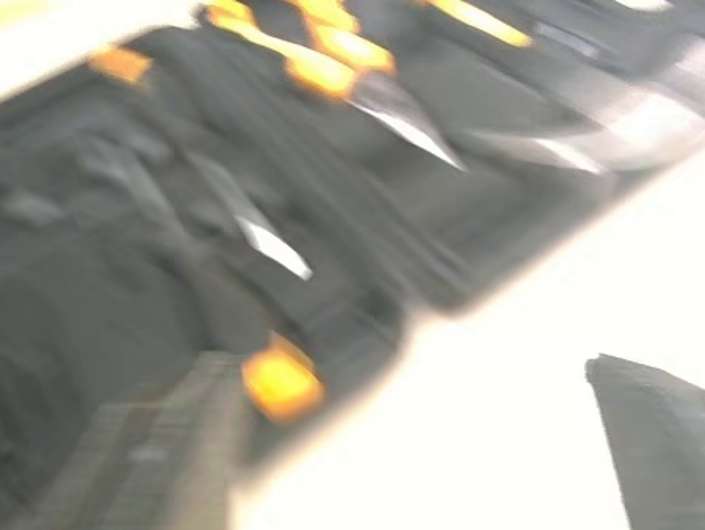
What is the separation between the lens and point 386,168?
24.3cm

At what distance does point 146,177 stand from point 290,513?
0.153 meters

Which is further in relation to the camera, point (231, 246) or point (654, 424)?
point (231, 246)

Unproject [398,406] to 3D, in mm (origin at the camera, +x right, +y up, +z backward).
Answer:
(15, -46, -197)

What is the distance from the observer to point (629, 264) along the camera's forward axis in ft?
0.711

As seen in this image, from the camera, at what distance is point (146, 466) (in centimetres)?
6.4

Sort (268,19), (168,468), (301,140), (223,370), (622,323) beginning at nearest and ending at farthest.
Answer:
(168,468)
(223,370)
(622,323)
(301,140)
(268,19)

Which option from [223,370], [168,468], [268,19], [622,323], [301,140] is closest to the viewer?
[168,468]

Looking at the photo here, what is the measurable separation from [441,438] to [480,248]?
0.067 meters

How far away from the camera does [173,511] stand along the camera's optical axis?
60mm

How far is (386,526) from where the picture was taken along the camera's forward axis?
0.175 m

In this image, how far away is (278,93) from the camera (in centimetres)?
27.8

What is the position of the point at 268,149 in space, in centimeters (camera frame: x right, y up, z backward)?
(-3.5, 4.7, -26.0)

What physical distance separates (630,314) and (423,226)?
0.254 feet

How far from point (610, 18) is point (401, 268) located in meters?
0.160

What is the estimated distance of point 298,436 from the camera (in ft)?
0.619

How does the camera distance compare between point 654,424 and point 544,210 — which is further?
point 544,210

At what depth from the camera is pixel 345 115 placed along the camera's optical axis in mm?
267

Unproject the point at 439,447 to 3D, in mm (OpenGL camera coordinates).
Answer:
(27, -57, -187)

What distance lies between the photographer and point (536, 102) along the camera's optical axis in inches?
9.80

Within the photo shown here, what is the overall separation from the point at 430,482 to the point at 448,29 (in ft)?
0.673

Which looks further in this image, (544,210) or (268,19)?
(268,19)

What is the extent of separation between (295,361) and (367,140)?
4.07 inches
